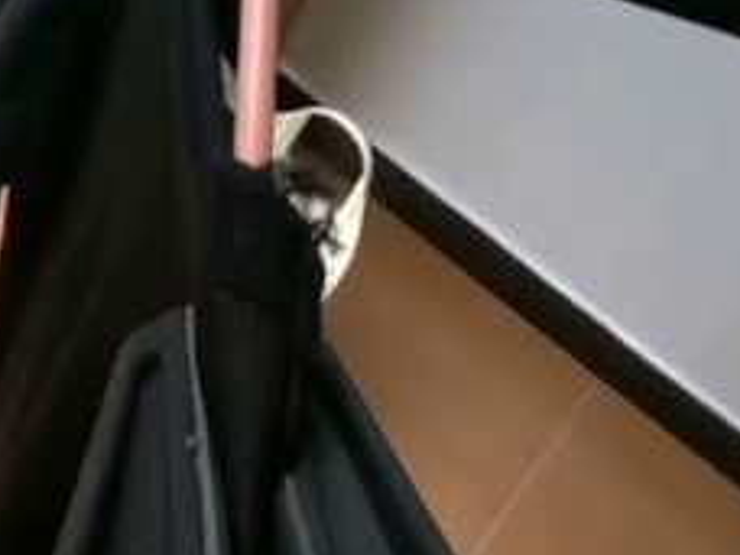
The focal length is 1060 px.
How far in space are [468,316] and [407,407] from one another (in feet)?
0.702

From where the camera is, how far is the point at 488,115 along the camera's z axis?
1535 mm

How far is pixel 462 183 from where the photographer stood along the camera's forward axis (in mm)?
1619

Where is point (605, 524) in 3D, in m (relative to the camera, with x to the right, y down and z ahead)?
(0.330, 0.358, 1.579)

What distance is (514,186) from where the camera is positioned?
158.0 centimetres

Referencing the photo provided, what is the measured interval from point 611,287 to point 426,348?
27.2cm

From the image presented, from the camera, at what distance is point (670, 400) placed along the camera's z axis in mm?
1678

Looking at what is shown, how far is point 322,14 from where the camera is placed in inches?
61.80

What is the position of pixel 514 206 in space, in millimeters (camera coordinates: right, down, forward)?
(196, -98, 1598)

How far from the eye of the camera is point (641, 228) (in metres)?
1.532

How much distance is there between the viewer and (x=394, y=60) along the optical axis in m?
1.555

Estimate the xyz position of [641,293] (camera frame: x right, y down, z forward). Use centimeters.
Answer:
(36.9, 2.8, 159.5)

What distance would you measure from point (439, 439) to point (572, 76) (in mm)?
521

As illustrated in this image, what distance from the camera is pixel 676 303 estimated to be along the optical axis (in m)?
1.575

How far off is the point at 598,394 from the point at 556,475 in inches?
7.06

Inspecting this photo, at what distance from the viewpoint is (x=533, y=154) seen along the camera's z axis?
153.6 centimetres
